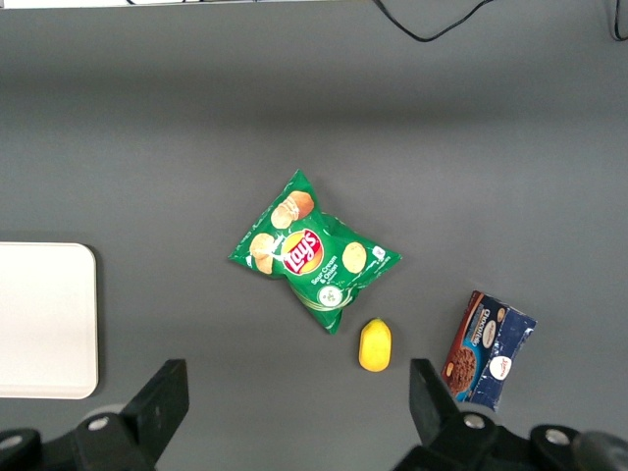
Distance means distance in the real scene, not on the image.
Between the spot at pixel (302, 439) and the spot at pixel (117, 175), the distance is 50.5 cm.
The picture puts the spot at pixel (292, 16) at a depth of 58.3 cm.
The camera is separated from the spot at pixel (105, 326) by 61.2 cm.
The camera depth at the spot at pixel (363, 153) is 59.4 cm.
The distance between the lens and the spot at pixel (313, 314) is 58.6 cm.
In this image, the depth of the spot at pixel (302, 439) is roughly 62.8 cm.
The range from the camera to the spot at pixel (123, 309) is 60.9 cm.
